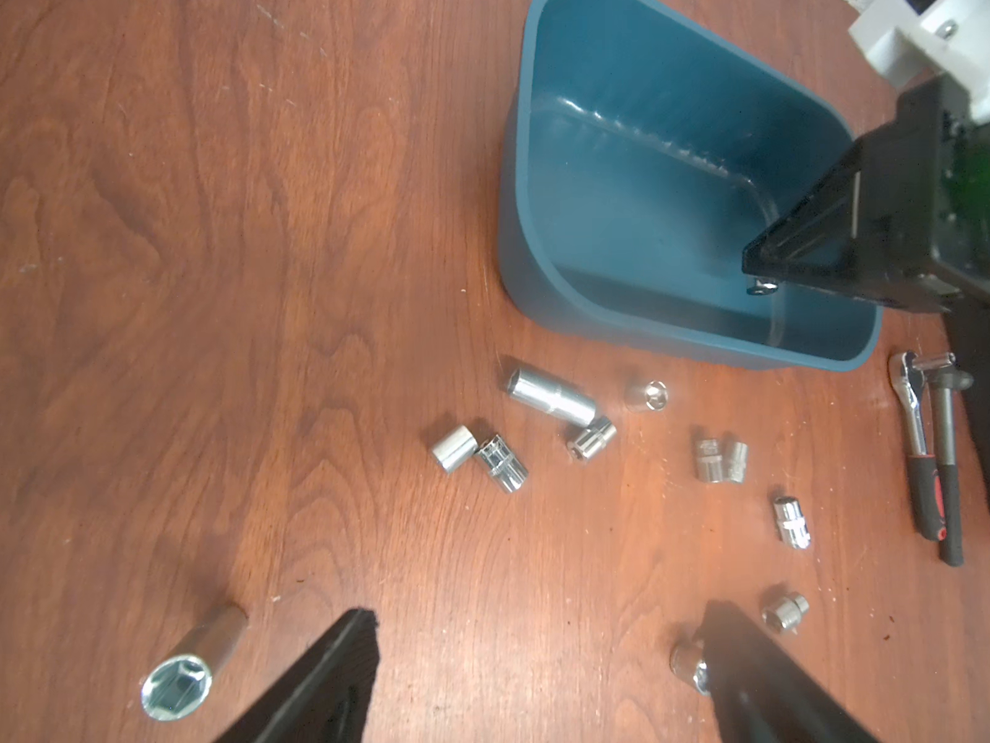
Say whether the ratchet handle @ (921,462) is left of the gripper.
No.
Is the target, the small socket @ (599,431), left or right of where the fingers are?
Right.
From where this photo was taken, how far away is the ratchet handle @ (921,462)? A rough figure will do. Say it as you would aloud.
Thirty-five centimetres.
